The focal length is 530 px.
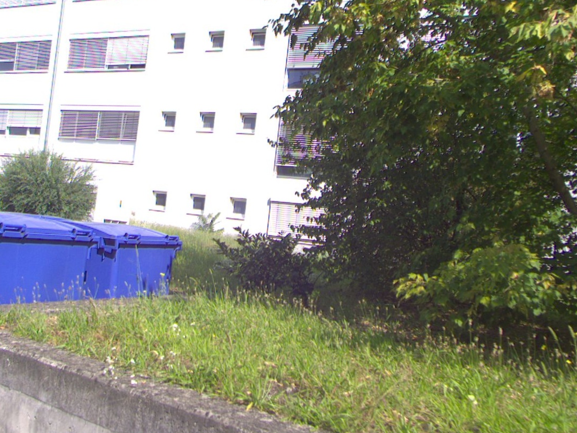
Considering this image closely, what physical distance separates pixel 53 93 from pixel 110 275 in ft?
66.8

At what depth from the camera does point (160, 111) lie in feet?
67.8

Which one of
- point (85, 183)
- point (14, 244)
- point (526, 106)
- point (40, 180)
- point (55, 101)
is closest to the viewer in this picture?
point (14, 244)

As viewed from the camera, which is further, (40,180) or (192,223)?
(192,223)

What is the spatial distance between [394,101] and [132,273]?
2.79 meters

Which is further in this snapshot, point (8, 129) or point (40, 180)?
point (8, 129)

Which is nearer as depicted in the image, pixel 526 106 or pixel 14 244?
pixel 14 244

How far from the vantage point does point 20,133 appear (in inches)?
1088

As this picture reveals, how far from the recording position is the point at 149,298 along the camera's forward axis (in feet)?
16.4

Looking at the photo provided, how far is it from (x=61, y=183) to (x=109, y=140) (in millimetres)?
5096

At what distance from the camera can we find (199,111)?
2015cm

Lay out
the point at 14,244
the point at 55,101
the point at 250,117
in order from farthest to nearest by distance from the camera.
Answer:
the point at 55,101 → the point at 250,117 → the point at 14,244

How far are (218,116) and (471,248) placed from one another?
1590 centimetres

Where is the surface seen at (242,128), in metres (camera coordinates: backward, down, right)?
(-19.81, -3.17, -1.75)

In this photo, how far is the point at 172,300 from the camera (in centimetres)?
505

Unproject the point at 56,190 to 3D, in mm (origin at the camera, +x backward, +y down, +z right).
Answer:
(-16223, -838, -7490)

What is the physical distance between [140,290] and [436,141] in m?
3.11

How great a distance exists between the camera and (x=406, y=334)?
4.82 metres

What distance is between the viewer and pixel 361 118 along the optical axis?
595 centimetres

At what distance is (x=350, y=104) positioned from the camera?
480 cm

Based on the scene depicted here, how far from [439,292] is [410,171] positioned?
2.21 m

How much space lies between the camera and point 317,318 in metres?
4.79

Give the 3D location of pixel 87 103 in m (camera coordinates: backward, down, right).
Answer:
(-21.71, -4.66, -8.62)
